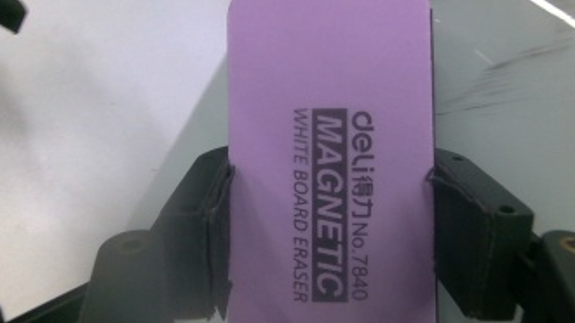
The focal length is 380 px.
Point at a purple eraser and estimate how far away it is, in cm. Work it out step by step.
Location: (331, 95)
Edge pixels: (237, 169), (429, 169)
Span in pixels = 429 − 237 = 192 px
Physical span ≈ 4.6 cm
Distance = focal length × physical span ÷ span in pixels = 380 × 4.6 ÷ 192 = 9.1 cm
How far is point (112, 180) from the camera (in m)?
0.262
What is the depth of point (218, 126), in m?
0.172
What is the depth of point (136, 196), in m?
0.259
